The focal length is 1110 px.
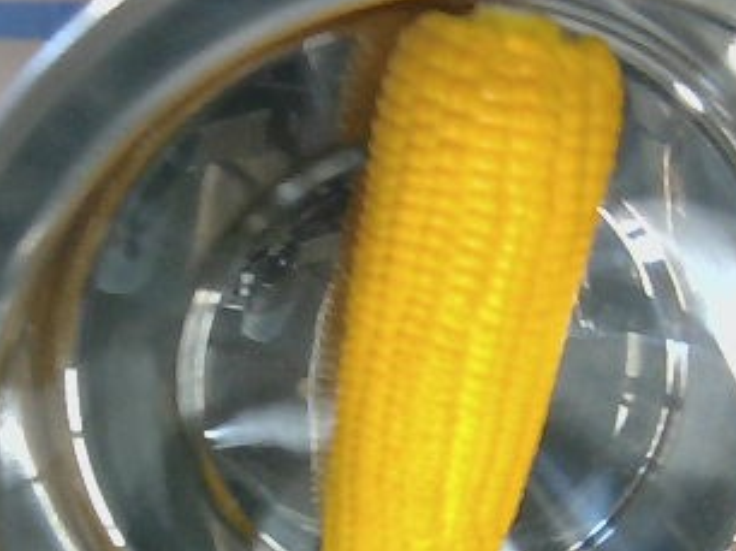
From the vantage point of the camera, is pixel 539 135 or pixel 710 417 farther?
pixel 710 417

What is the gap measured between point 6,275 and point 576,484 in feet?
0.596

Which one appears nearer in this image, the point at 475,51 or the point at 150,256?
the point at 475,51

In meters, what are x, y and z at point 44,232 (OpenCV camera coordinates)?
(-0.055, -0.007, 0.189)

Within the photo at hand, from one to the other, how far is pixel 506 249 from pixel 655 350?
8.9cm

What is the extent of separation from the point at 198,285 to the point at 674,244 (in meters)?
0.122

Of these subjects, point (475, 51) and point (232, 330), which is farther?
point (232, 330)

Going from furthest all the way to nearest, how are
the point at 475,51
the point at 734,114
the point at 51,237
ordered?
1. the point at 734,114
2. the point at 475,51
3. the point at 51,237

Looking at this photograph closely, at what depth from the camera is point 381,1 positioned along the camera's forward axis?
7.55 inches

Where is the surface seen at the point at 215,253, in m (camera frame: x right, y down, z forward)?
(-0.039, -0.005, 0.283)

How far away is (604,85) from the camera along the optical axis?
235 mm

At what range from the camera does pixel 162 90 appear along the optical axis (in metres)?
0.185

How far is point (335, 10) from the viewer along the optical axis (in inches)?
7.45

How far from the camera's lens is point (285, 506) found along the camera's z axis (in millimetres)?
297

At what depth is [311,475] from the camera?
0.297 meters

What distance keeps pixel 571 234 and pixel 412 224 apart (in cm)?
3.3

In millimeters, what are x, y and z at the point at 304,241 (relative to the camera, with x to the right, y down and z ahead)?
(-16, -9, 287)

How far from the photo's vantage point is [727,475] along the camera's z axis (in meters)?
0.301

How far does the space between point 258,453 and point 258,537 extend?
0.023m

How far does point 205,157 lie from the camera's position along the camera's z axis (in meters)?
0.271

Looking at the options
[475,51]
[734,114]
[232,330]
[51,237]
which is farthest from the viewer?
[232,330]

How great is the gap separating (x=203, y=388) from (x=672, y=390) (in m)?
0.126

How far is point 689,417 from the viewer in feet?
0.996
